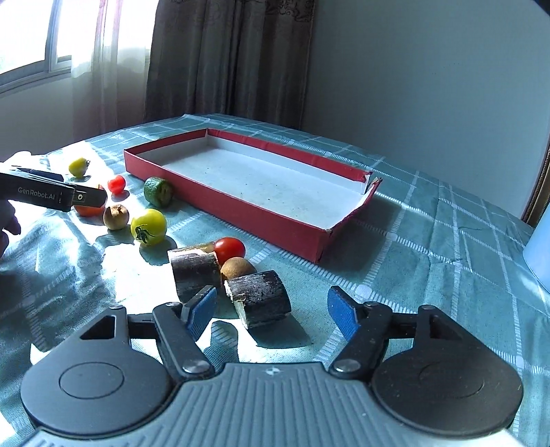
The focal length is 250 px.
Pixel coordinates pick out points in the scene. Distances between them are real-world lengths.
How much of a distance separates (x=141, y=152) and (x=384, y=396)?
1.377ft

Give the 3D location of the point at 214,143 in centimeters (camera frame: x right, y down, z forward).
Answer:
(-10.8, -16.4, 46.4)

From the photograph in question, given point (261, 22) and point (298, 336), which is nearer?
point (298, 336)

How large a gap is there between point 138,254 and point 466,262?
359 millimetres

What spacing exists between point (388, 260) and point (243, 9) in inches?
46.94

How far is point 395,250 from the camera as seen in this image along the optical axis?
25.7 cm

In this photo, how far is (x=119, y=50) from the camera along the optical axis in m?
0.68

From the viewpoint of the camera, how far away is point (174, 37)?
792 mm

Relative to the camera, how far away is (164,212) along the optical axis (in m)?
0.27

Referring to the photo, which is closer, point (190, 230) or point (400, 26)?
point (190, 230)

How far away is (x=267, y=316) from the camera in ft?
0.51

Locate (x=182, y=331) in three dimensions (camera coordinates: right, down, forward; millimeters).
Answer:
(-28, 33, 74)

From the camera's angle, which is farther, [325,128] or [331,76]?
[325,128]

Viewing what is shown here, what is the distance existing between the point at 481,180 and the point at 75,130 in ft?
5.36

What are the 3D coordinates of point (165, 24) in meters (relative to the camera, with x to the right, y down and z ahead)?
(-0.420, -0.812, 0.714)

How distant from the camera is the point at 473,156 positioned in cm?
77.7

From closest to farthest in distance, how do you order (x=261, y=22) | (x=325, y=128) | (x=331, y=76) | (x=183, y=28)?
(x=183, y=28) → (x=261, y=22) → (x=331, y=76) → (x=325, y=128)

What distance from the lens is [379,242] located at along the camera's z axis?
0.876 ft

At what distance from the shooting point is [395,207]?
344 mm

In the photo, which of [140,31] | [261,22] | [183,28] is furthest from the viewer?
[261,22]

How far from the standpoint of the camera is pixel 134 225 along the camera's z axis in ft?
0.68

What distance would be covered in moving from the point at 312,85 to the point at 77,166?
1283 millimetres

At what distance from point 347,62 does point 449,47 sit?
53.2cm
